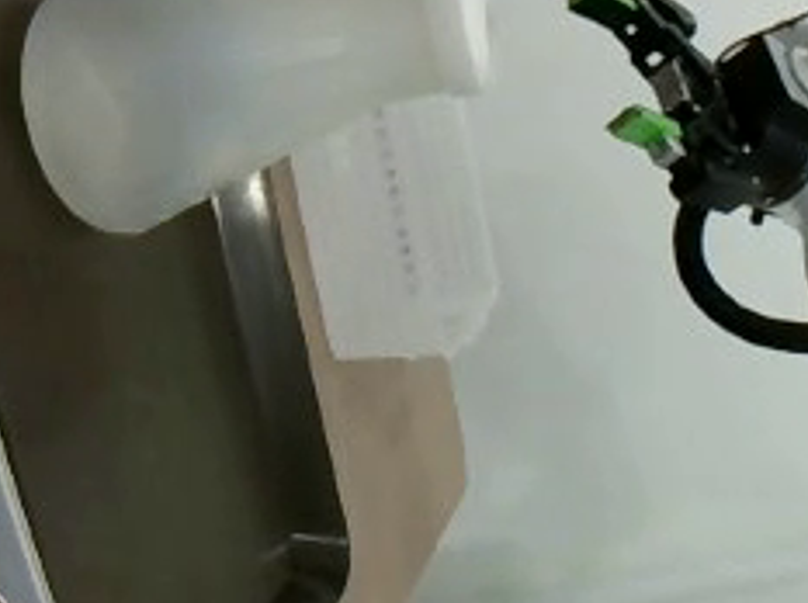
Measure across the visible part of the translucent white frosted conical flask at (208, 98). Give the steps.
Actual size ≈ 17.1 cm
Endpoints: (26, 110), (483, 82)
Apparent size = √((483 − 26)² + (110 − 82)²) = 458 px
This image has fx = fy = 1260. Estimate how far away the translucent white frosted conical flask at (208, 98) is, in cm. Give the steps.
Depth = focal length × actual size / apparent size = 1260 × 17.1 / 458 = 47.0 cm
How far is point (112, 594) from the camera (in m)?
0.456
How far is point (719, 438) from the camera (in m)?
1.776
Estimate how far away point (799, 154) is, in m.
0.713
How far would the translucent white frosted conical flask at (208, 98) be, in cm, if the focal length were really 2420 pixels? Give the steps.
Depth = focal length × actual size / apparent size = 2420 × 17.1 / 458 = 90.4 cm
